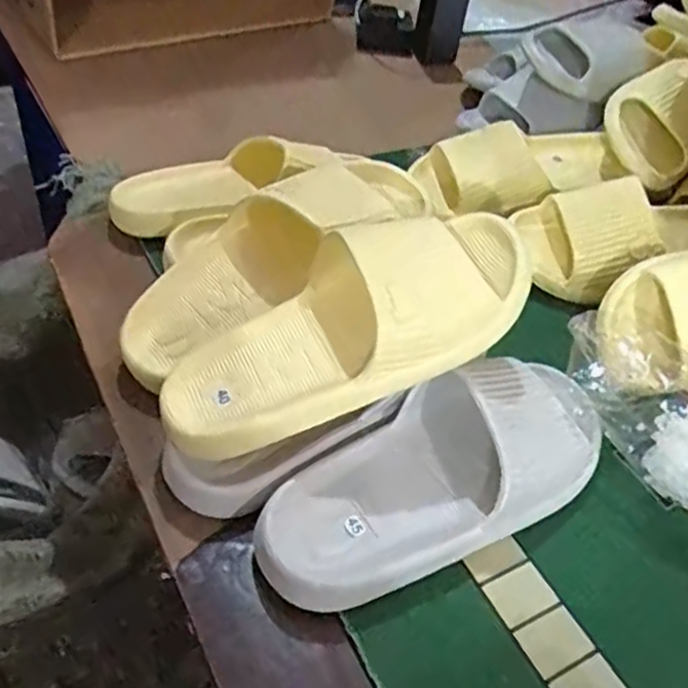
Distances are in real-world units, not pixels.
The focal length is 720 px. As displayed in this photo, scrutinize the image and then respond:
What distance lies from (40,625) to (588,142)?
0.69m

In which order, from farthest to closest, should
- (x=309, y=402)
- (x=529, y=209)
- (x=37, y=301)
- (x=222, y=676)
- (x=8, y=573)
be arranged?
(x=37, y=301) > (x=529, y=209) > (x=8, y=573) > (x=309, y=402) > (x=222, y=676)

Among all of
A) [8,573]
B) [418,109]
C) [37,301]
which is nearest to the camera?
[8,573]

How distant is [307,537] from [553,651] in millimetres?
153

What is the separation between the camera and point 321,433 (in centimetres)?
46.0

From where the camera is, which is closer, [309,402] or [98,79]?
[309,402]

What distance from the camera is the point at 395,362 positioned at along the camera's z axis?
0.42m

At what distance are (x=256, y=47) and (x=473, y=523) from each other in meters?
0.82

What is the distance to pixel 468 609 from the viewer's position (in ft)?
1.36

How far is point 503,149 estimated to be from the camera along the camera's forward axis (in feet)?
2.21

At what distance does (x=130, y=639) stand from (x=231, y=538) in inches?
10.50

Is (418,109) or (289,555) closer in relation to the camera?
(289,555)

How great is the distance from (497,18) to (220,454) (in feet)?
3.23

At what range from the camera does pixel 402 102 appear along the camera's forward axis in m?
0.94

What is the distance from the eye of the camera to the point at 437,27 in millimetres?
965

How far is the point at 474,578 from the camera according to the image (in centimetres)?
43.0

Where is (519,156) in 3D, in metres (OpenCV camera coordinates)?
(0.164, -0.175, 0.664)

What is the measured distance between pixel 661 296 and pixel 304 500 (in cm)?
32.2

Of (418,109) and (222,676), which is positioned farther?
(418,109)

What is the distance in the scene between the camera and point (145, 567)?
628 millimetres

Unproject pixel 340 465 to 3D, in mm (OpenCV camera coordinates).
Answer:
(-2, 75, 442)

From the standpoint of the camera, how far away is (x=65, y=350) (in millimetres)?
859

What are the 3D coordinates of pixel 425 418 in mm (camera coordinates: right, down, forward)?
(54, 49, 476)
